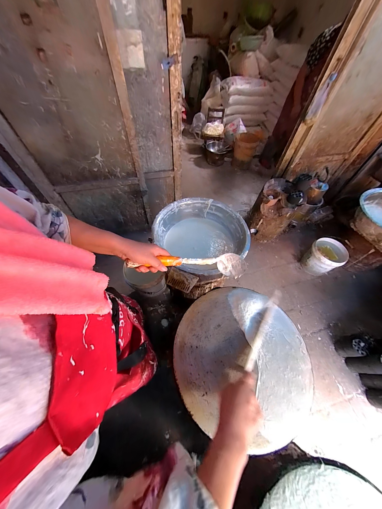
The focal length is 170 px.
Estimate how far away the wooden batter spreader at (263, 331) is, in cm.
50.0
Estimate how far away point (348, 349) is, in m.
1.117
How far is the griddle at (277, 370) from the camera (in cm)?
45.8
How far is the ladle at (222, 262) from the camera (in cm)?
50.5
